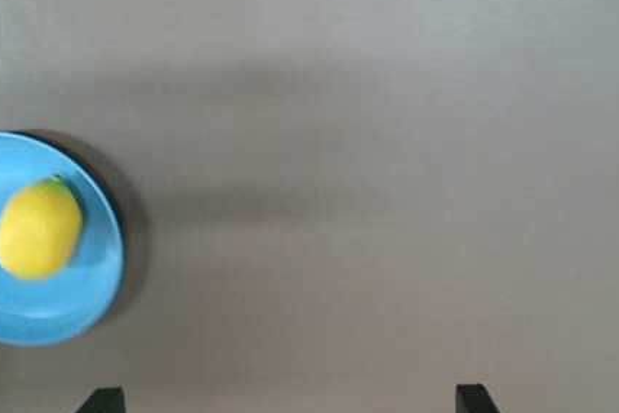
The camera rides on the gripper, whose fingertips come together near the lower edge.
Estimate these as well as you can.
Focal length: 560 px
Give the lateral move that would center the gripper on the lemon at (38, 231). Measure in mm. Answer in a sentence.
To line the gripper up with the lemon at (38, 231), it needs to move 219 millimeters left.

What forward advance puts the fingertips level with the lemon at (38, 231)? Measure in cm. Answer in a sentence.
To be level with the lemon at (38, 231), the gripper must still advance 28.4 centimeters.

